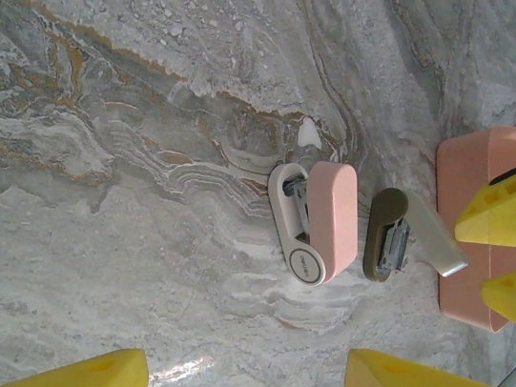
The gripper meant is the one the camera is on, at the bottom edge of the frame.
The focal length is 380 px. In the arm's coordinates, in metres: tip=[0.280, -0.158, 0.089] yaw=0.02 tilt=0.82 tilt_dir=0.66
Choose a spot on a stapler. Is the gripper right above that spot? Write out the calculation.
Stapler: pixel (314, 205)
Going straight down, the gripper lands at: (122, 317)
Gap right in the image ≈ 0.084 m
Gap up in the image ≈ 0.047 m
Image right, in the arm's axes = (cos(yaw), sin(yaw)) = (cos(0.02), sin(0.02)) = (1.000, 0.020)
Image up, in the arm's axes = (-sin(yaw), cos(yaw)) = (-0.020, 1.000)
Move = gap right × image right + gap up × image up = 0.084 × (1.000, 0.020) + 0.047 × (-0.020, 1.000) = (0.083, 0.049) m
Target = tip + move = (0.280, -0.158) + (0.083, 0.049) = (0.363, -0.109) m
Distance to move = √(0.083² + 0.049²) = 0.096 m
Lined up (within 0.02 m)? 0.096 ≥ 0.02, so no
